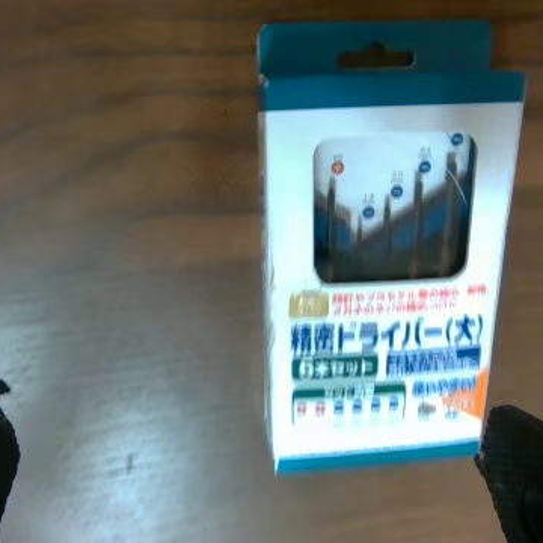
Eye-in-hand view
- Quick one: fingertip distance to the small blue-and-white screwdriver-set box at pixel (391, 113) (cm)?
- ~10 centimetres
